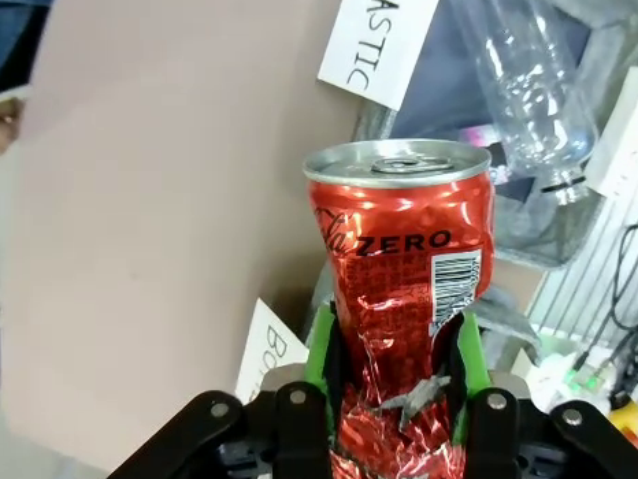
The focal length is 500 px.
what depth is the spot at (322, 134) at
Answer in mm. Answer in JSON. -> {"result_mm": 457}
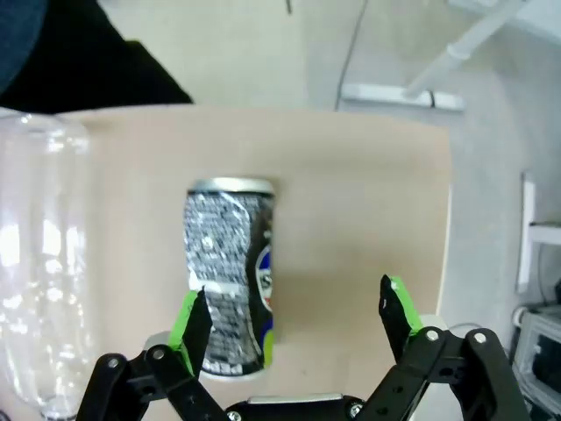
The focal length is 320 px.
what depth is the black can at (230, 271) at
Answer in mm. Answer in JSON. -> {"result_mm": 160}
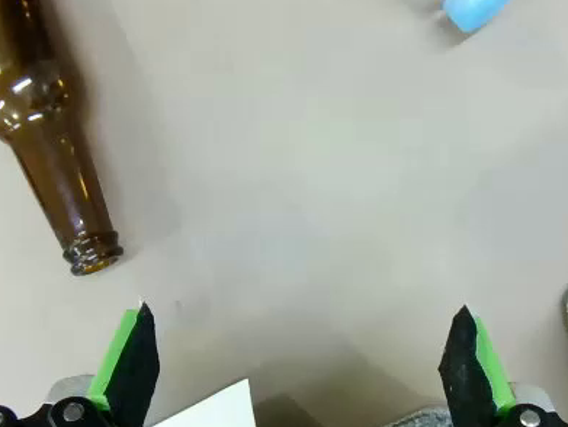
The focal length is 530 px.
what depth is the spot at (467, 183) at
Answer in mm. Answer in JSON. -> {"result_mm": 238}
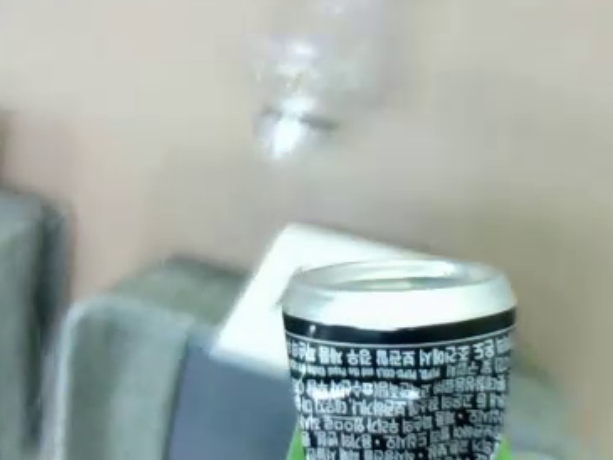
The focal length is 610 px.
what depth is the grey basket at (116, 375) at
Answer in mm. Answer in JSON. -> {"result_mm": 389}
